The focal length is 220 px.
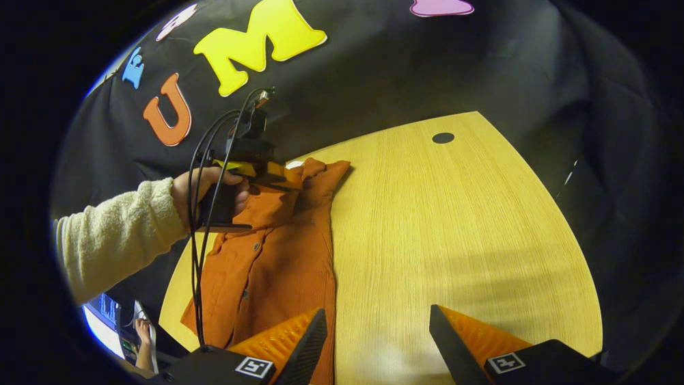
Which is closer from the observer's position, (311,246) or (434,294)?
(434,294)

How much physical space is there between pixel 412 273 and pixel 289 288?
8.25 inches

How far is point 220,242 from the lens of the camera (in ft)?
1.859

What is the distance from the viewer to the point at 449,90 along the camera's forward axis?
50.6 cm

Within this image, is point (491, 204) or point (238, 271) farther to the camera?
point (238, 271)

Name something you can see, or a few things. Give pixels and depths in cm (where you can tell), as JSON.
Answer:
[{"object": "garment", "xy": [267, 274], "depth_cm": 38.2}, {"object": "cream sleeve", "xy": [110, 236]}, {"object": "table", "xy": [452, 240], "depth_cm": 27.3}]

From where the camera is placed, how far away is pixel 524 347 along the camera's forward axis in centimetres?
5.1

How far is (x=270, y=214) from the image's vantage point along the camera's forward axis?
0.524 m

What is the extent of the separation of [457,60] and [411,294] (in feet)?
2.053

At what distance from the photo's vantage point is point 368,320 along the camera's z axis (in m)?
0.240

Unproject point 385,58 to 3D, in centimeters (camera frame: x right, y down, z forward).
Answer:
(9.1, -40.2, 46.7)

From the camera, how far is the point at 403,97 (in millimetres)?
556

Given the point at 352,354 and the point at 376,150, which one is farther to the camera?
the point at 376,150

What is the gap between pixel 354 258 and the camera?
0.334m

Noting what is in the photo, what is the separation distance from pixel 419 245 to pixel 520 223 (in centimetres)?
15.7

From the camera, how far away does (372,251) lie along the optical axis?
0.328 meters

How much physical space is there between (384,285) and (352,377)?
0.156 m

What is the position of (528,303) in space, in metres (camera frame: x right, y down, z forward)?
(0.208, 0.139, 0.149)
